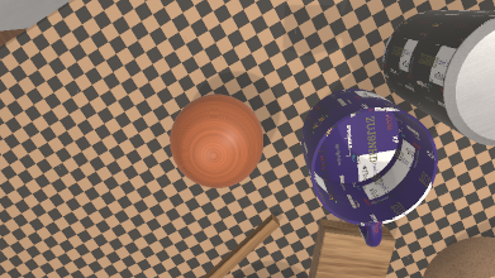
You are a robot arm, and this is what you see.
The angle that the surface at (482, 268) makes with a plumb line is 1°.
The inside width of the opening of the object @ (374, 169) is 3 inches.
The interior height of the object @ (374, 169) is 3 inches.
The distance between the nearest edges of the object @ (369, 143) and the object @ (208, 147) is 1 inch.
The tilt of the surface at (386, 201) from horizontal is 90°.
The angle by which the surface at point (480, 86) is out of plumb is 90°.
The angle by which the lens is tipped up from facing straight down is 16°.
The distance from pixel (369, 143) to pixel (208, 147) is 5 inches.
